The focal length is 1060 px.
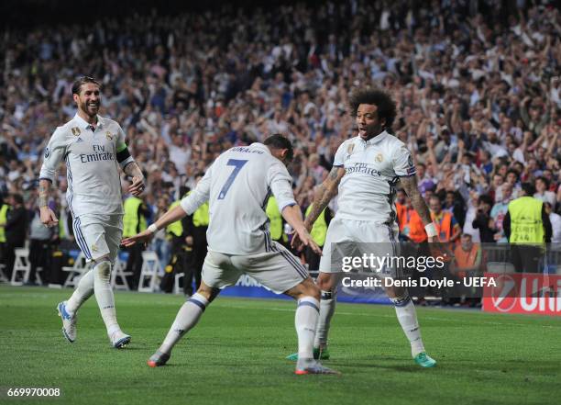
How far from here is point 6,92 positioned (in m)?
37.3

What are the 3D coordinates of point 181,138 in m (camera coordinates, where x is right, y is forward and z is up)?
(-2.74, 29.38, 1.78)

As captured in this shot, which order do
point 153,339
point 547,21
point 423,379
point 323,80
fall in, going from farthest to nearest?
point 323,80, point 547,21, point 153,339, point 423,379

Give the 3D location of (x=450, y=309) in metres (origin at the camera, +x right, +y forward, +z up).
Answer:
(3.09, 19.20, -1.95)

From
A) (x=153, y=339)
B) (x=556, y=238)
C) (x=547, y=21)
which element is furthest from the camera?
(x=547, y=21)

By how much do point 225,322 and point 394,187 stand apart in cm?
581

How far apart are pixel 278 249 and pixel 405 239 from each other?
12211mm

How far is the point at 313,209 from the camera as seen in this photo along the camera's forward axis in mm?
10148

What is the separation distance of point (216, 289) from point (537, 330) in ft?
22.6

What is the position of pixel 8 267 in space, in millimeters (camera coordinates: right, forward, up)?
(-7457, 29000, -1786)

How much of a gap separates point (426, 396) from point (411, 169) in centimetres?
266

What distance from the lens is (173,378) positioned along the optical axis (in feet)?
27.7

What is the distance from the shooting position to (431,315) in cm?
1739

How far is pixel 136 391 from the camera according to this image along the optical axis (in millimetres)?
7758

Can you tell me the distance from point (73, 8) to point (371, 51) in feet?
57.7

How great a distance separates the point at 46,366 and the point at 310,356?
7.86 ft

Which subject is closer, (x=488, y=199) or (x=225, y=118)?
(x=488, y=199)

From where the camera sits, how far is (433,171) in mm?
21797

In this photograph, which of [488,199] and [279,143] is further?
[488,199]

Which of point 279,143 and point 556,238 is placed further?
point 556,238

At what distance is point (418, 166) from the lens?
2172 cm

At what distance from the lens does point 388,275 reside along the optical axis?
977 cm

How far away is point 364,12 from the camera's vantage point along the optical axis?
101 feet
